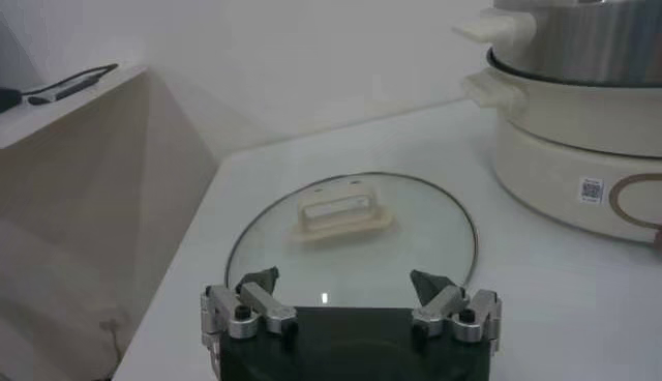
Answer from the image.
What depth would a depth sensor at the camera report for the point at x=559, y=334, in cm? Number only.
25.8
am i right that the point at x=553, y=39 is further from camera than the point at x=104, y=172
No.
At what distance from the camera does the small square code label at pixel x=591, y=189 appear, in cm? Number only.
29.4
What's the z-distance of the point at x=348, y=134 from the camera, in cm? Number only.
63.4
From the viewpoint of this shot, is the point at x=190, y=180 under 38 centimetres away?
No.
